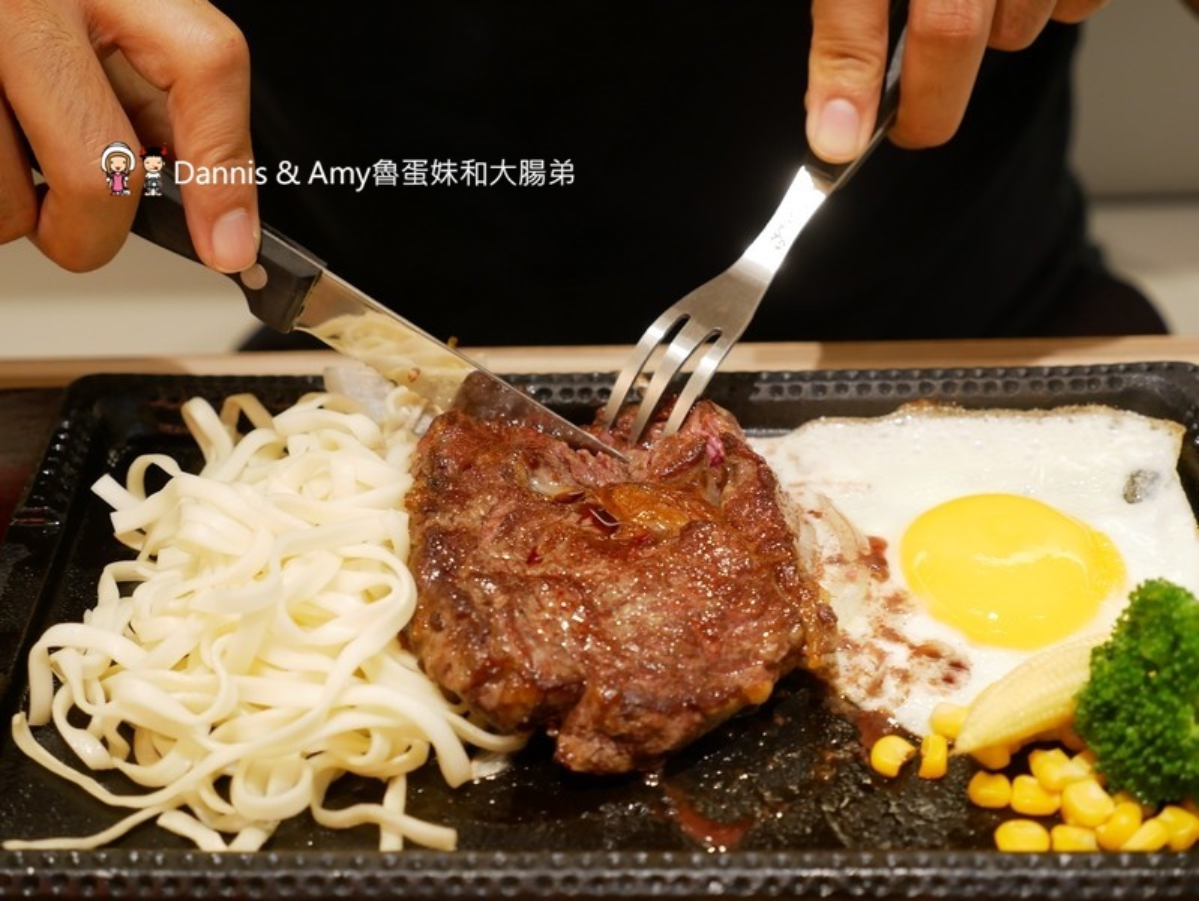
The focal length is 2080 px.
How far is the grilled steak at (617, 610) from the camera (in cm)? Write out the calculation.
Edge pixels: (409, 621), (829, 621)
Physical size ~ 9.7 cm
Size in pixels = 829 - 409 = 420 px
Distance = focal length * physical size / size in pixels = 2080 * 9.7 / 420 = 48.0 cm
